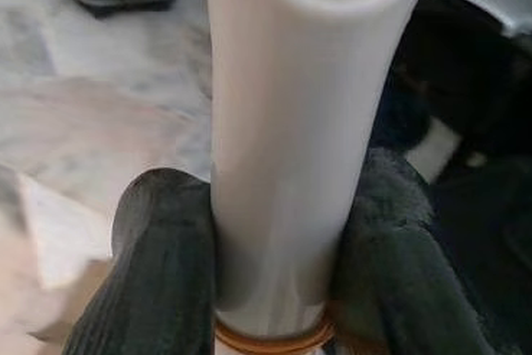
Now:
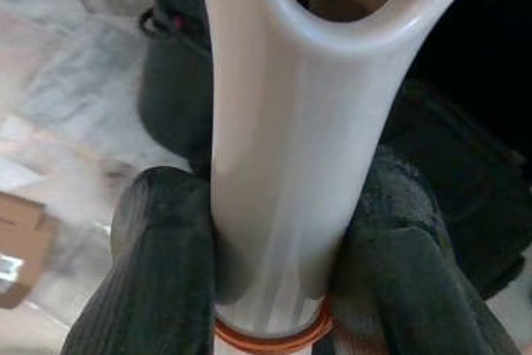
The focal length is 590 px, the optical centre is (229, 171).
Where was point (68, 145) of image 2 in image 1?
hidden
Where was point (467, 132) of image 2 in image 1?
out of view
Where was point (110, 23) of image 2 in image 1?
hidden
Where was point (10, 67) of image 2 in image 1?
[138, 148]
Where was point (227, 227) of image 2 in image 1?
on the gripper
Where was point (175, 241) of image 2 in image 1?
on the gripper
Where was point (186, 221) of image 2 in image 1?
on the gripper
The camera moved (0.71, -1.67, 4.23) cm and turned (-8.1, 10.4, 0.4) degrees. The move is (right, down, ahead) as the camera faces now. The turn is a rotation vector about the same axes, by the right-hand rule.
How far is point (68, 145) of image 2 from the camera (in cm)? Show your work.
Match in image 1: hidden, so can't triangulate
Estimated depth ≈ 99.5 cm
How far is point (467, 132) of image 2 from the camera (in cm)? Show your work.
Match in image 1: out of view, so can't triangulate
Estimated depth ≈ 101.2 cm
